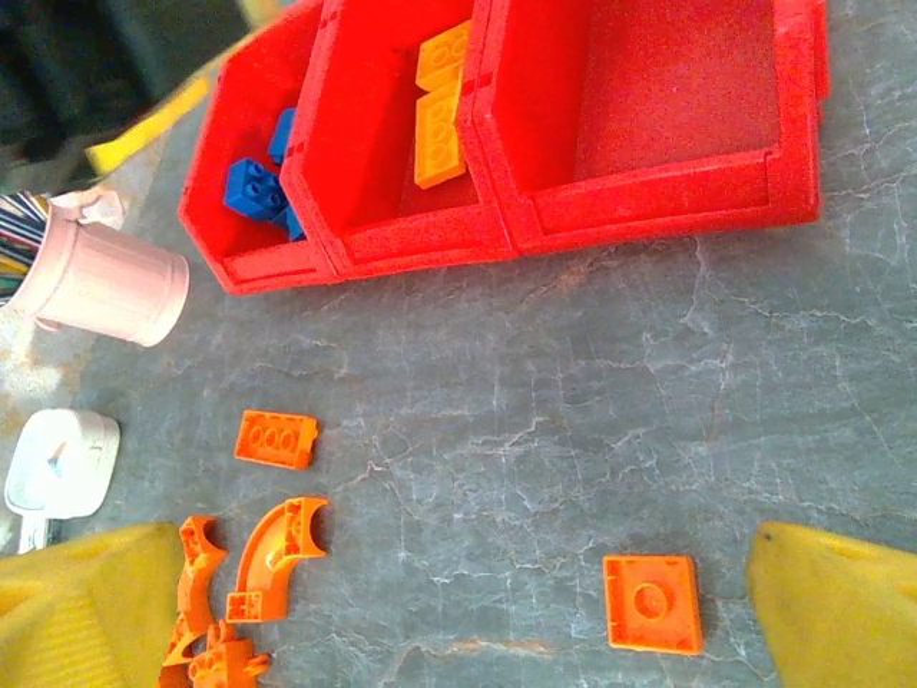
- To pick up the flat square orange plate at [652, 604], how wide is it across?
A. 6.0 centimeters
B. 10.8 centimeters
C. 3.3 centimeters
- C
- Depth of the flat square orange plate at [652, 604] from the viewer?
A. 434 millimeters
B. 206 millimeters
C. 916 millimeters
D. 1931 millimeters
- B
